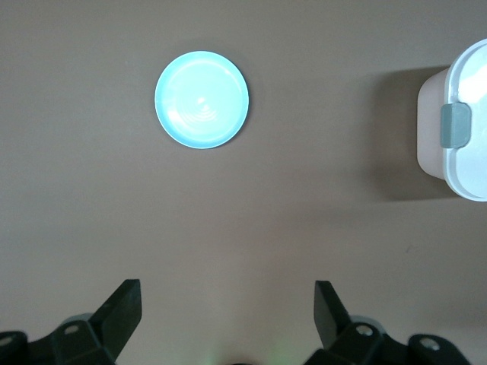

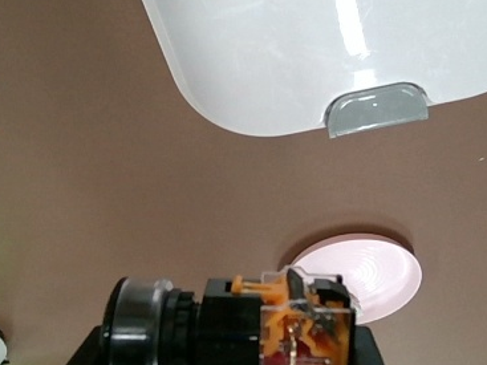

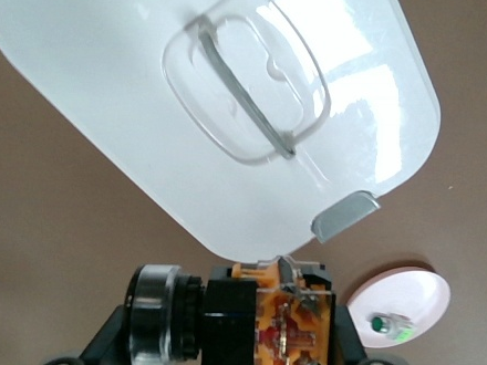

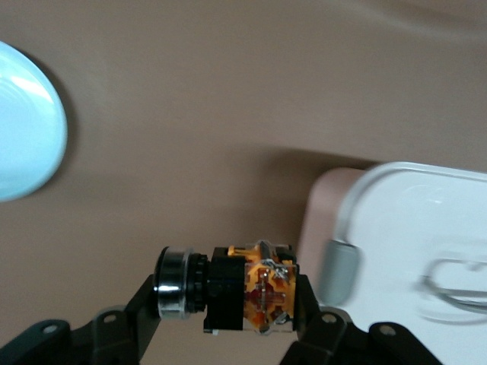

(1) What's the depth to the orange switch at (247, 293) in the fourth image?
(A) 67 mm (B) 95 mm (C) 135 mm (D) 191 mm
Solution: (C)
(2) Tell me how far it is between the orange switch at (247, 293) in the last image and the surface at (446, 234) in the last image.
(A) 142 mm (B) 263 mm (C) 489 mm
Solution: (B)
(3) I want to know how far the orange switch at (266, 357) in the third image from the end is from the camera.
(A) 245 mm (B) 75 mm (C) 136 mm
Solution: (C)
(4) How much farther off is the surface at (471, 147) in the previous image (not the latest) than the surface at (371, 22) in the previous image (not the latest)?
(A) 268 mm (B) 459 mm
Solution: (A)
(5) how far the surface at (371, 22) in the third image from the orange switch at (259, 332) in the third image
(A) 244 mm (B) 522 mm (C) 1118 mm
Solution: (A)
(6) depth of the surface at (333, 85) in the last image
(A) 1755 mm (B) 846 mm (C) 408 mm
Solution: (C)
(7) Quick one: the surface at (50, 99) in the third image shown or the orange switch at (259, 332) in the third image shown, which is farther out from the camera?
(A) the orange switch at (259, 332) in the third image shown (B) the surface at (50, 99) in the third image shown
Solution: (B)
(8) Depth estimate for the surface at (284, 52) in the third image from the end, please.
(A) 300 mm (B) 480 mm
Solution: (A)
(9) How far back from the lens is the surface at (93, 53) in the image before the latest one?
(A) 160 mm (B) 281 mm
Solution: (B)
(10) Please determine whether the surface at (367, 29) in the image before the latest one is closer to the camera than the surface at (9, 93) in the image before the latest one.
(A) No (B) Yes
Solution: (B)
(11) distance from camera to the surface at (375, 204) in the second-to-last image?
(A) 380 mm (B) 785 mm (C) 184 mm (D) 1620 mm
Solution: (A)
